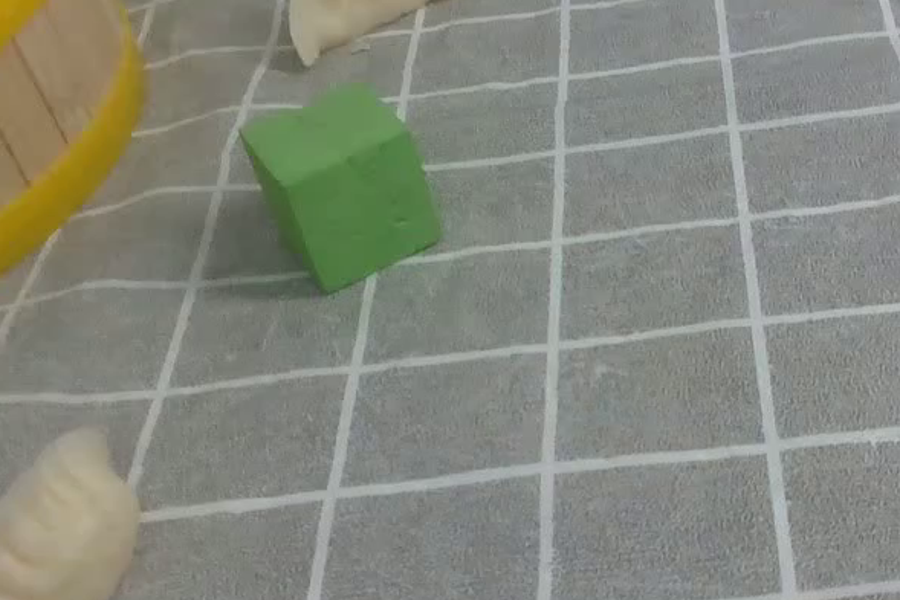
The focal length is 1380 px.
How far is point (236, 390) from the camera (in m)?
0.337
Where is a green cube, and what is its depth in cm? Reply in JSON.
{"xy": [336, 165], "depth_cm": 33.7}
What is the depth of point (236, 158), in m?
0.410
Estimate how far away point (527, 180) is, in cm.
38.0
